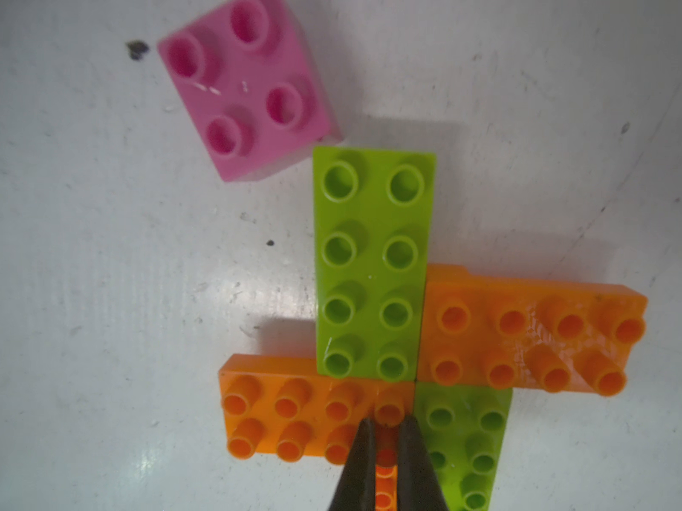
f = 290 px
the lego pinwheel at (373,266) forward separation from the jaw tips along the approach axis: 11 millimetres
wrist cam up-down from the gripper's centerline to the lego pinwheel at (373,266): up by 50 millimetres
